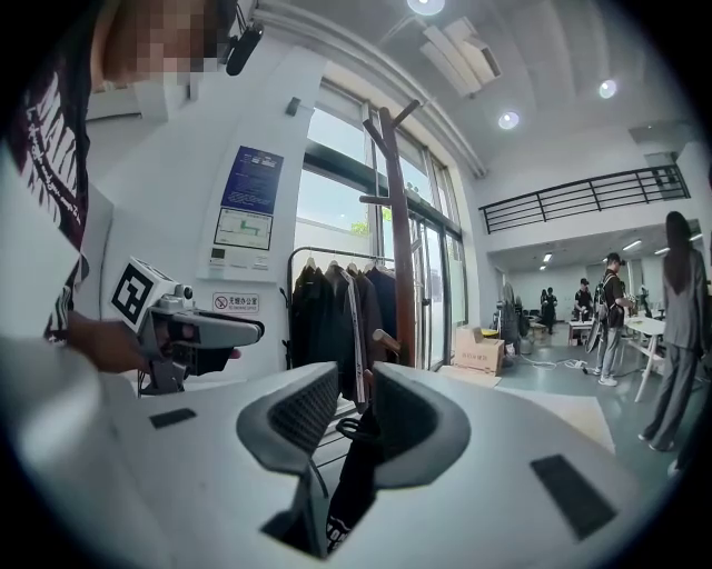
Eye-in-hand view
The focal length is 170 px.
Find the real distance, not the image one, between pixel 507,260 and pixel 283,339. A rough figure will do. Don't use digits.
Five thousand four hundred fifty-four millimetres.
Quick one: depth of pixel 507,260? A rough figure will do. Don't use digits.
Three thousand six hundred seventy-nine millimetres.
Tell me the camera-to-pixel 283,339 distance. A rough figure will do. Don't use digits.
Eight hundred sixty-eight millimetres.
